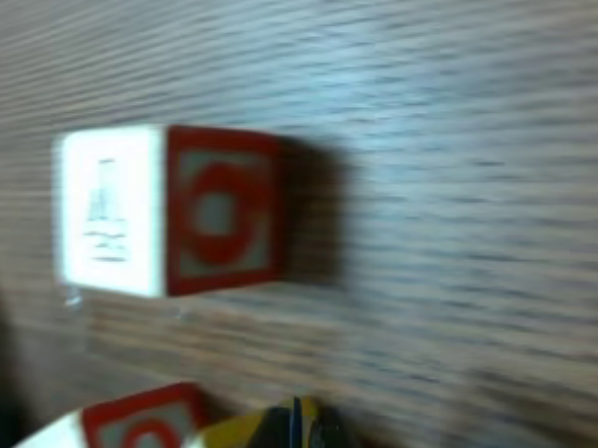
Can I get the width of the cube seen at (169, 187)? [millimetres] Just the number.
28

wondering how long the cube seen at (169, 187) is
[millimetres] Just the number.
42

